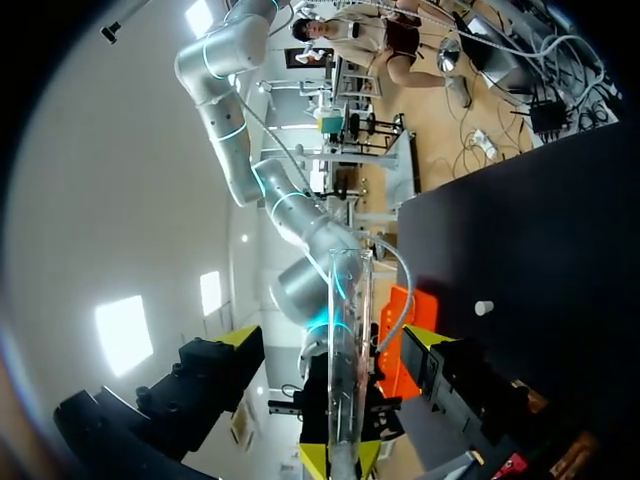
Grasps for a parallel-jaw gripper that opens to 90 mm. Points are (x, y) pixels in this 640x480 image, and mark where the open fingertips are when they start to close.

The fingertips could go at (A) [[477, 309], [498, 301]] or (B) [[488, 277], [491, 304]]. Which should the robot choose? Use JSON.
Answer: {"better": "A", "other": "finger_hits_object"}

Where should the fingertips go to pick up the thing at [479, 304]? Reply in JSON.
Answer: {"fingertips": [[486, 294], [488, 320]]}

